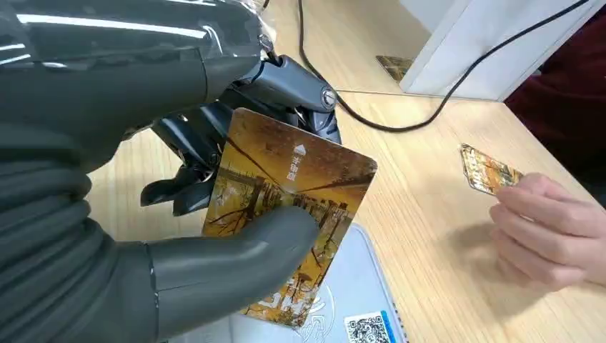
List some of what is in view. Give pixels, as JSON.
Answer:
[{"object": "card", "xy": [314, 171]}]

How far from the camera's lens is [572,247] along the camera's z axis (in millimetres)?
211
